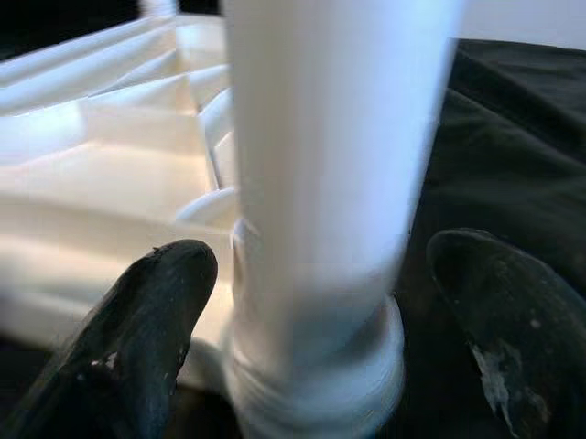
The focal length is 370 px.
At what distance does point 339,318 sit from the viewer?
0.069m

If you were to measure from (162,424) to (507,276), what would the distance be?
70 mm

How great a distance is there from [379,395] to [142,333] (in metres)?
0.049

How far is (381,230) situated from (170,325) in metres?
0.050

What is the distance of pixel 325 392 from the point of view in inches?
3.00

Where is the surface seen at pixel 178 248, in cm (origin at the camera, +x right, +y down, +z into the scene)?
(-2.5, 0.7, 7.9)

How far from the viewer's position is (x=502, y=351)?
0.228ft

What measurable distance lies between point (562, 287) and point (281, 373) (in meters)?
0.056

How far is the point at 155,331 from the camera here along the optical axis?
71 mm

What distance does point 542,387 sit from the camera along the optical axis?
0.062 metres

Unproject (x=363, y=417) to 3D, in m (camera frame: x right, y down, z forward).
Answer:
(0.015, 0.043, 0.077)

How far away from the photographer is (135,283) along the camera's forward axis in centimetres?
6.4

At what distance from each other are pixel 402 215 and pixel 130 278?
0.160 feet

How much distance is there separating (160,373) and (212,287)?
31 mm

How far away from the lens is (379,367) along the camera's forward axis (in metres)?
0.076

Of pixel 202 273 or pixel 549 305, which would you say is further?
pixel 202 273

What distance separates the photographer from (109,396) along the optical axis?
0.060 metres

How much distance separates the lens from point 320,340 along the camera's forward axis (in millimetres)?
73

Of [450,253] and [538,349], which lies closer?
[538,349]

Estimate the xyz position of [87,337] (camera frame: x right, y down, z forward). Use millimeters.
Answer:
(-31, 18, 55)
